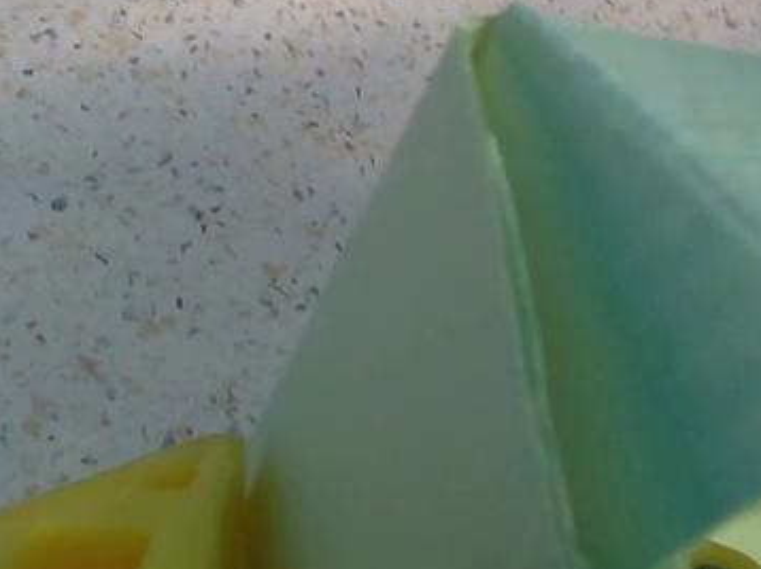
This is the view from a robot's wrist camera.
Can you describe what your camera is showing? A pale green, folded, paper-like or cloth-like item is close to the camera between yellow gripper fingers, above a light speckled surface.
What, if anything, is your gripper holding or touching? A pale green folded item
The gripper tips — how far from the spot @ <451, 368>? About 1.3 inches
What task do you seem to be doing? I seem to be handling a folded green item over a speckled surface.
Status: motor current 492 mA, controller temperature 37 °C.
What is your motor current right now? My motor current is 492 mA.
